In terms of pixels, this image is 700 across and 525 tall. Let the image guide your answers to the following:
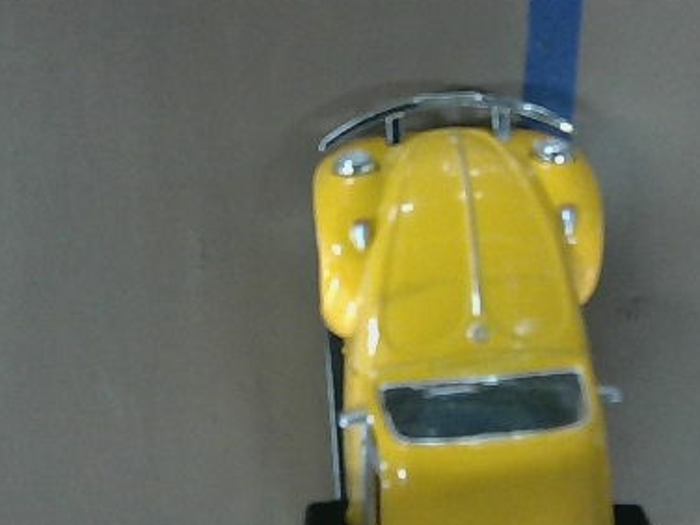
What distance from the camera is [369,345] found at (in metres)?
0.13

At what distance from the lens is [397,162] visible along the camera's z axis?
0.14 m

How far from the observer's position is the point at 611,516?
0.424ft

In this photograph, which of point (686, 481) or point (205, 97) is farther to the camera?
point (686, 481)

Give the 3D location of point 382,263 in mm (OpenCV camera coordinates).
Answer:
(5, 0, 134)

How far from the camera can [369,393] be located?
0.13 meters

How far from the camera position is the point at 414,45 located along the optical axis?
0.15m

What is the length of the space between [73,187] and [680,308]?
11.5 cm

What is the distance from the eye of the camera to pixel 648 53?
155 millimetres

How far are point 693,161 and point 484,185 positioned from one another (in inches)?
2.01

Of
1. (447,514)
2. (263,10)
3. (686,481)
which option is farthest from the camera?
(686,481)

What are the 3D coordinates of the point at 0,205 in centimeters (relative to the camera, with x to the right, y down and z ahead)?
(-6.0, -1.0, 15.3)

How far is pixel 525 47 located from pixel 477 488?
79mm

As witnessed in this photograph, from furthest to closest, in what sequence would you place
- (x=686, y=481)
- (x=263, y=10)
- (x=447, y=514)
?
(x=686, y=481)
(x=263, y=10)
(x=447, y=514)

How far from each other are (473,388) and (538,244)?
0.99 inches

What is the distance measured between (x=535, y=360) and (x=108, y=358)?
0.254ft

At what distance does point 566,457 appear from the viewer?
125 millimetres

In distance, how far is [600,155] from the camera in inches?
6.24

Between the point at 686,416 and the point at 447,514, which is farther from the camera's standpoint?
the point at 686,416

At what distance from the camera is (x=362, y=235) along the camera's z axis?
0.14 meters

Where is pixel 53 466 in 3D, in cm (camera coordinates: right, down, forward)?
(-5.4, 3.7, 16.3)
